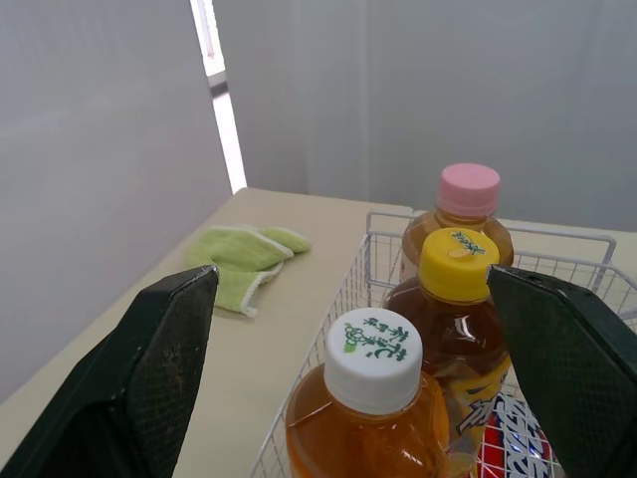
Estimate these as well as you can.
Operator: what's the gap in depth from the point at column 444, row 460 to the point at column 244, row 259
Robot: about 446 millimetres
Operator: Straight-line distance, the point at column 311, row 441 to the green cloth at column 243, row 265? If it isn't there, say "can't see it".
Robot: about 463 millimetres
